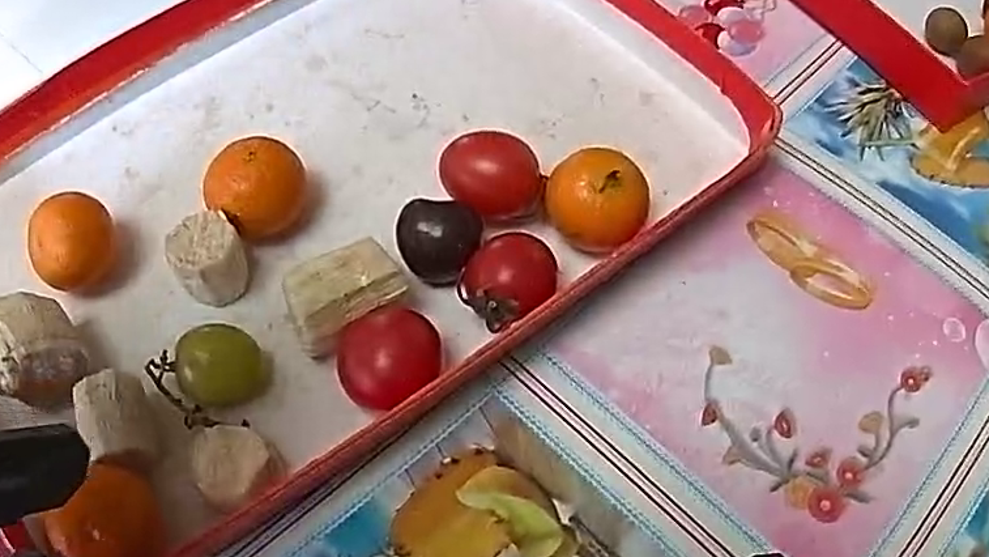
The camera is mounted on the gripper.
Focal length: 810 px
Please give distance of the tray at (440, 17) from the green fruit at (224, 365). Give it in centimetres. Roughly is fine. Say it as you would aloud.
Answer:
nineteen centimetres
I need the width of the green fruit at (224, 365). Give it in centimetres. Roughly is fine. Say it as you would aloud.
Answer:
three centimetres
depth from camera for the green fruit at (224, 365)
Give it in centimetres. Roughly is fine. Say it as you would aloud.
Answer:
twenty-four centimetres
